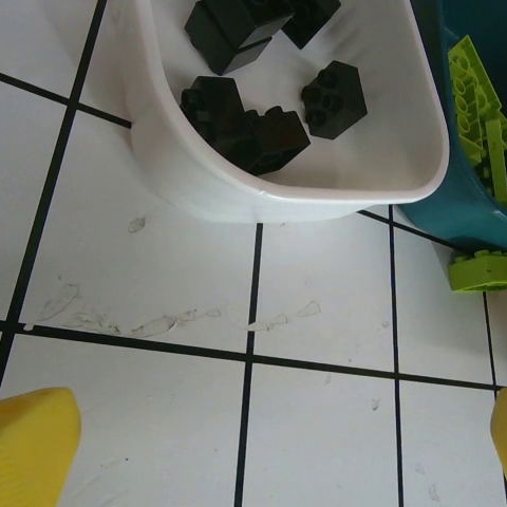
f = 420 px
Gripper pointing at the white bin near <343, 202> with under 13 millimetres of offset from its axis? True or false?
False

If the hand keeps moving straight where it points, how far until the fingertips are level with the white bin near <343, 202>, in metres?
About 0.092 metres along the axis.

